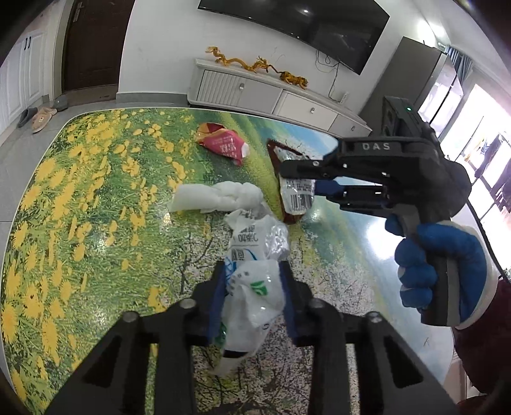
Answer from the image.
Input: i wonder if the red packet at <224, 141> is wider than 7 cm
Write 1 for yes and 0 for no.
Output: 0
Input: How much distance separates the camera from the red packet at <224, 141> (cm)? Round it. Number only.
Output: 22
